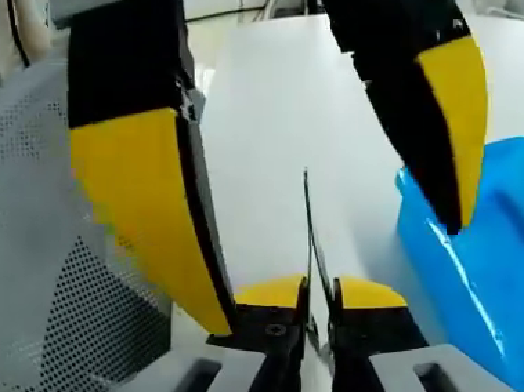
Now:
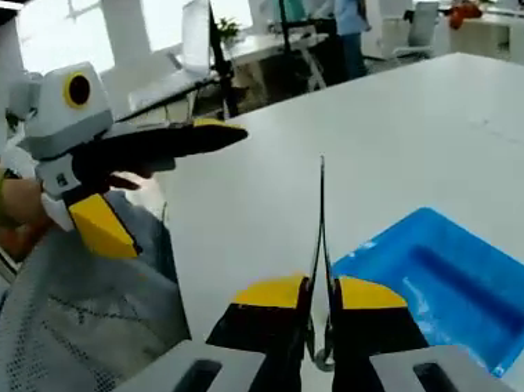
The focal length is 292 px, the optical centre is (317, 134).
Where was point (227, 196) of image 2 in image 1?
[283, 77]
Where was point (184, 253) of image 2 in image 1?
[213, 123]
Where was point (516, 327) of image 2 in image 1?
out of view
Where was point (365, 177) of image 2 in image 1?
hidden
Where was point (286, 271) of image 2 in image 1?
[329, 169]
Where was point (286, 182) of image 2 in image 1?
[356, 78]
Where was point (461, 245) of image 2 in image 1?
out of view
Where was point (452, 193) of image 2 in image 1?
out of view
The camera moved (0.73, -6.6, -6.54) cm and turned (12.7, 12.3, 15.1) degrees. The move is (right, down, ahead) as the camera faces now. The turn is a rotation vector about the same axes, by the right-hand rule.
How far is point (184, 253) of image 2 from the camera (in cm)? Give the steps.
Same point in image 1: (213, 123)
Lens distortion: too large to triangulate
Depth by eye: about 33.3 cm
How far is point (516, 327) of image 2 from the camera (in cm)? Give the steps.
Same point in image 1: out of view, so can't triangulate
Depth by eye: about 17.0 cm
